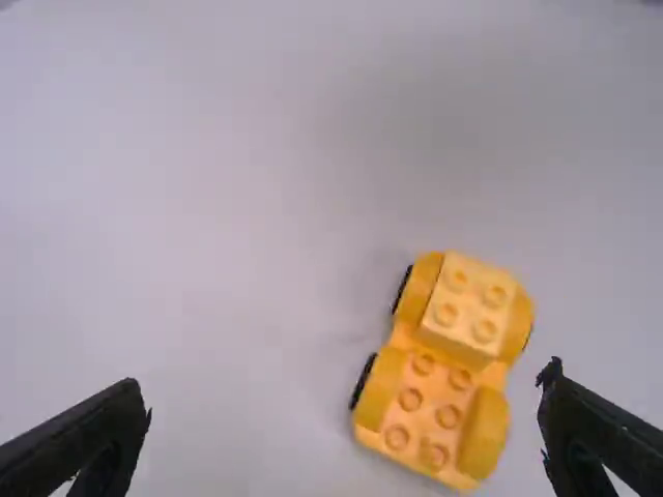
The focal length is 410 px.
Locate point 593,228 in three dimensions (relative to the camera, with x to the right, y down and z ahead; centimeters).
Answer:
(14.3, -1.4, 22.7)

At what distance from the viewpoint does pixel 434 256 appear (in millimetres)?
183

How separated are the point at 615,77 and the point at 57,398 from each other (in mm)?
397

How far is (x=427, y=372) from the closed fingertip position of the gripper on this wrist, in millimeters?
78

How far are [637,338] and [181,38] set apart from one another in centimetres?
36.4

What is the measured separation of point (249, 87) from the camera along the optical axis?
0.287m

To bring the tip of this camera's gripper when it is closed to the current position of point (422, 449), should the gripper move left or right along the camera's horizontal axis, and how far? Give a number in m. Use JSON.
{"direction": "right", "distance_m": 0.031}

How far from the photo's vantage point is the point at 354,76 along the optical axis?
29.2cm

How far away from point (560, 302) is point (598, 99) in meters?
0.164

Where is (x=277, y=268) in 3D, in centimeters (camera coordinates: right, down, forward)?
(-3.4, 0.9, 21.7)

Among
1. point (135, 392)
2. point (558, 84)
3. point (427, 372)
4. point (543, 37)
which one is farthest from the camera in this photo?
point (543, 37)

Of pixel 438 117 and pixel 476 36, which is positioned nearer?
pixel 438 117

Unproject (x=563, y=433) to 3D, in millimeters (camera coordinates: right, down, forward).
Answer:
(47, 38, 85)

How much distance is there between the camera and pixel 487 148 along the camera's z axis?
10.13 inches

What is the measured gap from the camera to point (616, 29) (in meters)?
0.316

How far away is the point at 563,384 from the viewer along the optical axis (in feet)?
0.282

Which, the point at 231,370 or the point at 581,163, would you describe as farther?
the point at 581,163

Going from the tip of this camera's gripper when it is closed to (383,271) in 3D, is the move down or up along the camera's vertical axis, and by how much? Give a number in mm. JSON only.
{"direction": "up", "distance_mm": 24}

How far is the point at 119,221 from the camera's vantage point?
0.233 meters

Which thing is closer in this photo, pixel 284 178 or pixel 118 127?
pixel 284 178

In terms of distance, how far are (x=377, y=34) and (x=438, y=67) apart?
59 mm

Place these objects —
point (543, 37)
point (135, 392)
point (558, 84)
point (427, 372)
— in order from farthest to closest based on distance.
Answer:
point (543, 37) → point (558, 84) → point (427, 372) → point (135, 392)

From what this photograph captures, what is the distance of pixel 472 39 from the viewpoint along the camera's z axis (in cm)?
31.1

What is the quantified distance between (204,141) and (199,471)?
191 mm

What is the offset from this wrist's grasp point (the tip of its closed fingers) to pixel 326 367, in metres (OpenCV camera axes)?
(-0.007, 0.020, 0.097)

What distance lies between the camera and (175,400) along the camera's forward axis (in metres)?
0.185

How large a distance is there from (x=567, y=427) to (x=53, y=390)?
211 millimetres
